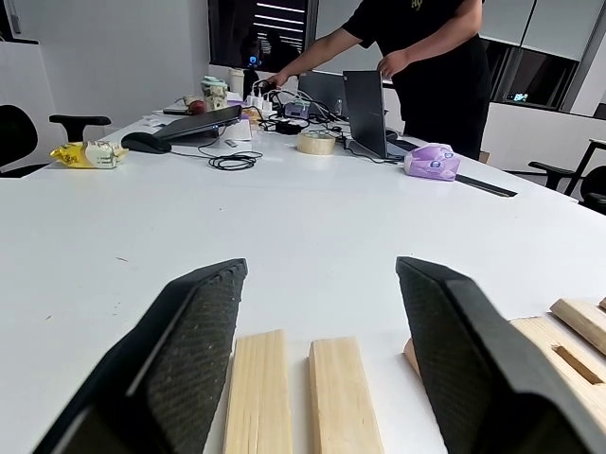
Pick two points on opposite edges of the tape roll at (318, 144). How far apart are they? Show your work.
Actual size ~ 10.5 cm
Edges: (298, 143), (334, 143)
Apparent size = 334 - 298 = 36 px
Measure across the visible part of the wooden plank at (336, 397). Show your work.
Actual size ~ 3.5 cm
Edges: (312, 399), (369, 395)
Apparent size = sqrt((369 - 312)**2 + (399 - 395)**2) = 57 px
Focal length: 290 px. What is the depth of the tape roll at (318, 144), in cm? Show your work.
Distance from the camera = focal length * actual size / apparent size = 290 * 10.5 / 36 = 84.6 cm
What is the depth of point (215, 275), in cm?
7.9
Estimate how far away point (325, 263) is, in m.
0.332
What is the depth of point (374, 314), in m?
0.268
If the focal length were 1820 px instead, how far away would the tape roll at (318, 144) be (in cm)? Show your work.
Distance from the camera = focal length * actual size / apparent size = 1820 * 10.5 / 36 = 530.8 cm
